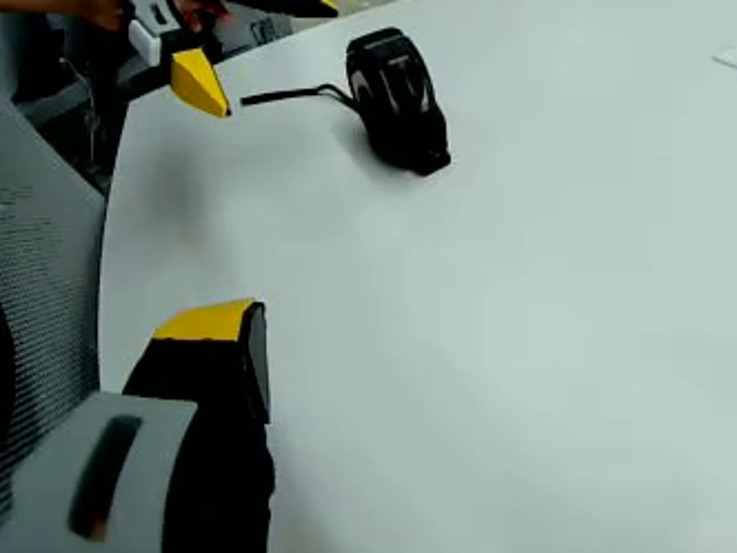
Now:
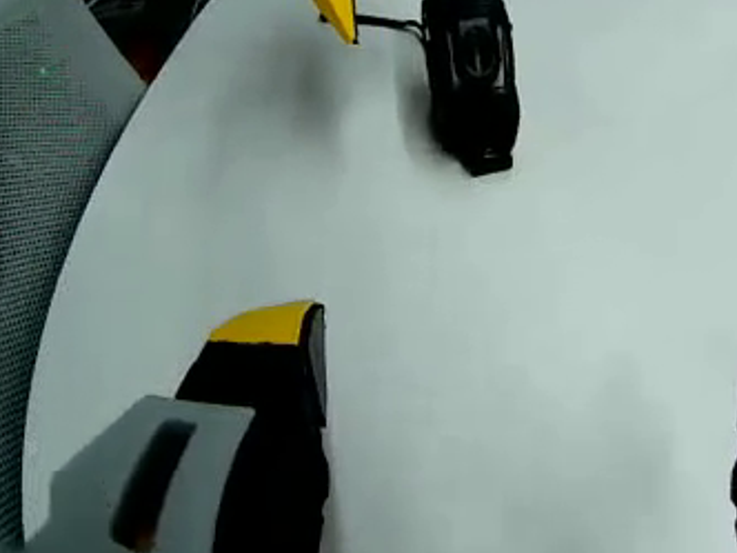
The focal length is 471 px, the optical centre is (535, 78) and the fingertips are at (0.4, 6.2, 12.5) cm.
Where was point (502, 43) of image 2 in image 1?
[422, 70]
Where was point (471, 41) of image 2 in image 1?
[401, 71]
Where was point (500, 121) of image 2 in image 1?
[434, 129]
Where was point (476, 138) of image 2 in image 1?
[419, 147]
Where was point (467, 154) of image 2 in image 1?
[415, 162]
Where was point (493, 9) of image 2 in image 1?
[409, 48]
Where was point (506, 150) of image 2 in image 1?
[443, 150]
